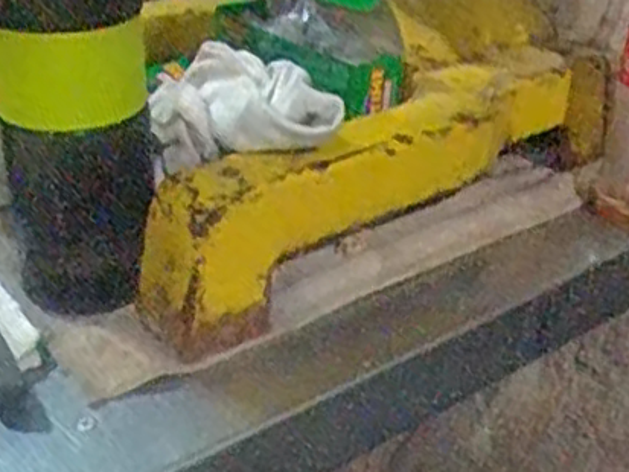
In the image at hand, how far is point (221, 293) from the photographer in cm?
43.4

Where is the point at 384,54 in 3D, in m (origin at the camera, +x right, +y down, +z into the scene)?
(0.043, -0.112, 0.556)

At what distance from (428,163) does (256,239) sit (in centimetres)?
12.0

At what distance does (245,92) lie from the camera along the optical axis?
452 mm

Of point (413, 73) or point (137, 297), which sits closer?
point (137, 297)

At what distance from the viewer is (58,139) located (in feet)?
1.40

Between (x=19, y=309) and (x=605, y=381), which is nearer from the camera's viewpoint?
(x=19, y=309)

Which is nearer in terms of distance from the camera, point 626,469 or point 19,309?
point 19,309

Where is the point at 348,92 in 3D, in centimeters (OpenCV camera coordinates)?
(2.1, -8.8, 55.5)

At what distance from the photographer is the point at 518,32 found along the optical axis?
2.068 feet

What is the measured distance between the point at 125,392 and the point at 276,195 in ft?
0.38

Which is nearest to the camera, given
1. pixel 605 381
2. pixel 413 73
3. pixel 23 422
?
pixel 23 422

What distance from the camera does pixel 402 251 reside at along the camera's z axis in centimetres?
52.1

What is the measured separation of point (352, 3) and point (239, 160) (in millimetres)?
157

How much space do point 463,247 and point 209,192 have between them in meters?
0.18

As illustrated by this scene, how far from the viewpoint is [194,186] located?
425mm

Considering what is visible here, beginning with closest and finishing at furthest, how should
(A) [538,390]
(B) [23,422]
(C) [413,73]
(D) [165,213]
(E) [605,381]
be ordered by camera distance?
(B) [23,422] < (D) [165,213] < (C) [413,73] < (E) [605,381] < (A) [538,390]

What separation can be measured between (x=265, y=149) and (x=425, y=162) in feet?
0.31

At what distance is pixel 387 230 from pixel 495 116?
0.299ft

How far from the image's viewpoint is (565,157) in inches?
24.82

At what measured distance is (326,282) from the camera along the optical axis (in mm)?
505

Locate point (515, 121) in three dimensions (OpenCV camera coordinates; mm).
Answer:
(132, -75, 594)

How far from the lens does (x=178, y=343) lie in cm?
43.2
